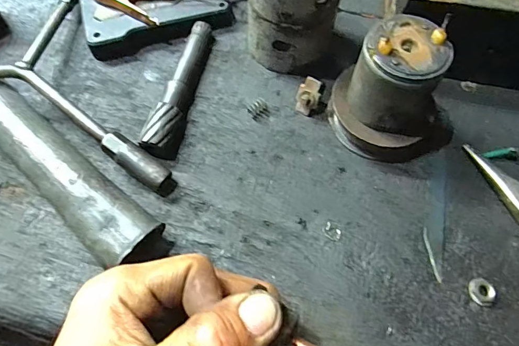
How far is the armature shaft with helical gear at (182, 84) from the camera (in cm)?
31.9
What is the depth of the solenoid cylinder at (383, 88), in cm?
27.7
